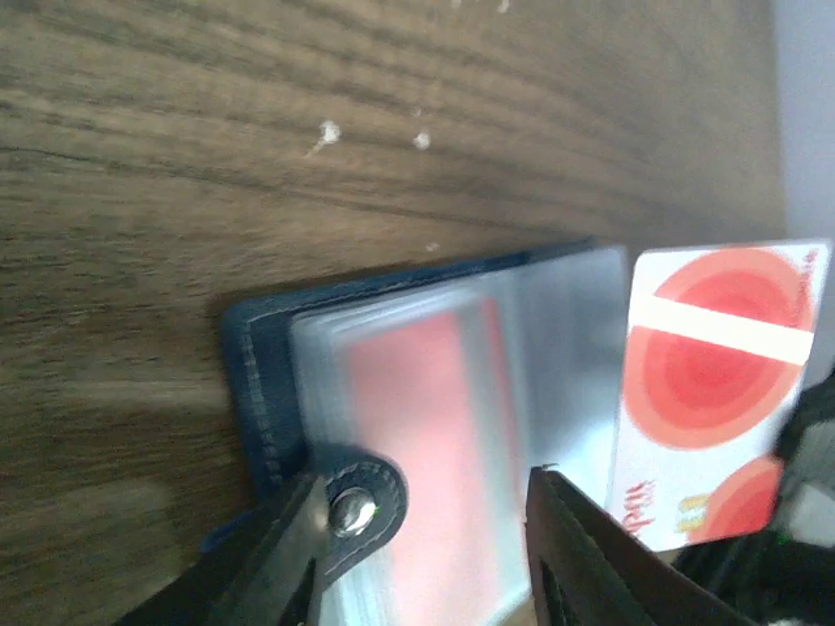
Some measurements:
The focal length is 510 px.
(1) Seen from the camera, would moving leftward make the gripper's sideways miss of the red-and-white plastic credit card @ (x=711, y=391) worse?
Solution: Yes.
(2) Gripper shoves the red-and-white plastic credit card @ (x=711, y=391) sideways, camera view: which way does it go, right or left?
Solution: Right.
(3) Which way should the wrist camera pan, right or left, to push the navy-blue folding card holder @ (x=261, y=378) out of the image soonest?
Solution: Right.
